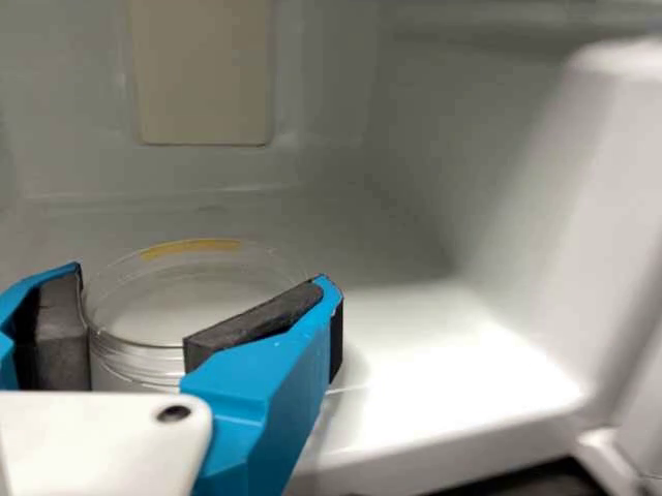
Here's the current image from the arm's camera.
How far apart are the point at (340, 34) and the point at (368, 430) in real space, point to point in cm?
29.2 centimeters
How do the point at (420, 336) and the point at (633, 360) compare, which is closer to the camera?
the point at (633, 360)
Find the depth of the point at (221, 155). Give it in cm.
37.9 centimeters
